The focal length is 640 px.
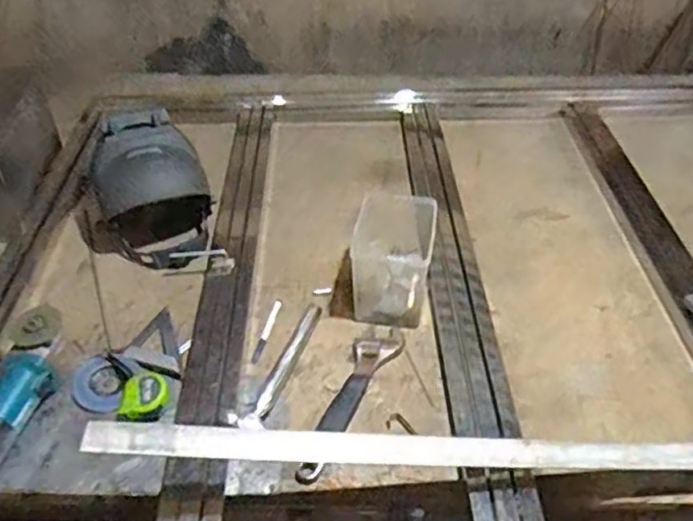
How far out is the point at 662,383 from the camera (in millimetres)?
955

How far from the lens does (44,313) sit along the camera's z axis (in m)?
0.925

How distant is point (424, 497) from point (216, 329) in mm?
421

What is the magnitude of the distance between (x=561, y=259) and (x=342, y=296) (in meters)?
0.415

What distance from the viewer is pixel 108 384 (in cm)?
94.9

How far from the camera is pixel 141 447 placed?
0.715 metres

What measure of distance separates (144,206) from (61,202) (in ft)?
0.609

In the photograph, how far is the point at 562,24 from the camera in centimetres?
223.2

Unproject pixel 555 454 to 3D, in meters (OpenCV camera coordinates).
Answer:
(0.265, 0.246, 0.806)

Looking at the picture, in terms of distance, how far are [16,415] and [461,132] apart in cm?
111.2

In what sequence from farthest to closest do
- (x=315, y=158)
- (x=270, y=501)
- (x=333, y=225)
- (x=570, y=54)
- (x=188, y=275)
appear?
(x=570, y=54), (x=315, y=158), (x=333, y=225), (x=188, y=275), (x=270, y=501)

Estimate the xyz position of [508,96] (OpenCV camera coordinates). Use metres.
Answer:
(0.407, -0.414, 1.605)

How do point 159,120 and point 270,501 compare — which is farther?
point 159,120

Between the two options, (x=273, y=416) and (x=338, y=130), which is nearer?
(x=273, y=416)

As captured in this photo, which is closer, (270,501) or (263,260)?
(270,501)

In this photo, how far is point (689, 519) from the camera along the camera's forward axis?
851 millimetres

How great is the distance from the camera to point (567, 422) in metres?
0.917

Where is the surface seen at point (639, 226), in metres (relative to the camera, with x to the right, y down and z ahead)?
(0.571, -0.067, 1.241)

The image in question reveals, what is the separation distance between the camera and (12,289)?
108.3 centimetres

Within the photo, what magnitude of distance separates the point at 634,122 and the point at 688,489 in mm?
972

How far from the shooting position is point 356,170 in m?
1.393

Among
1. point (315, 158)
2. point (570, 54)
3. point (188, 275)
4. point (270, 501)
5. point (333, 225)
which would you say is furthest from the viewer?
point (570, 54)

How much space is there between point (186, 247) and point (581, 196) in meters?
0.807
